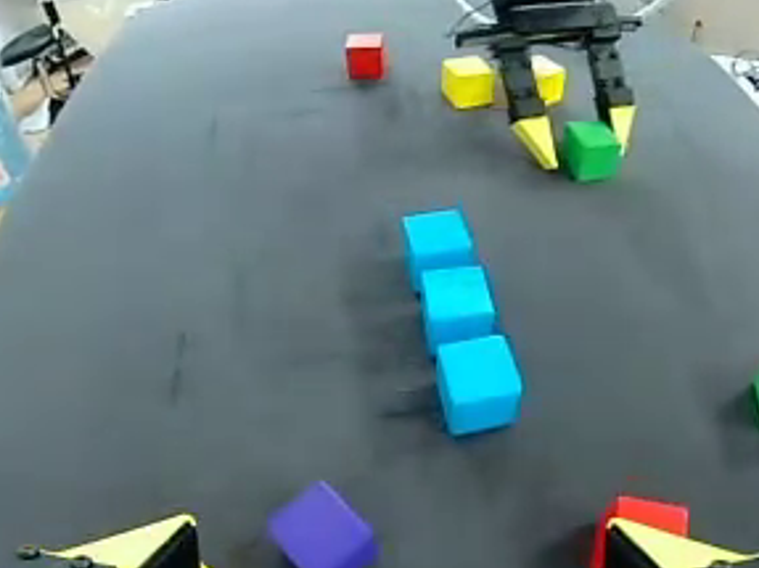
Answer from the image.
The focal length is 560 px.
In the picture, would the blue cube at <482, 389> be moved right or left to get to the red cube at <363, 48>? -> Left
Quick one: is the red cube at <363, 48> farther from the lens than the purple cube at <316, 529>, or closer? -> Farther
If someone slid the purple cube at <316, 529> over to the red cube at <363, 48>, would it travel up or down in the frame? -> Up
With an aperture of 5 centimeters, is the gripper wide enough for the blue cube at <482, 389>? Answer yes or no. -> Yes
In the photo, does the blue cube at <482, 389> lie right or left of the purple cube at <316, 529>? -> Right
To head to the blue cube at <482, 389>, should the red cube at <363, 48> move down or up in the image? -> Down
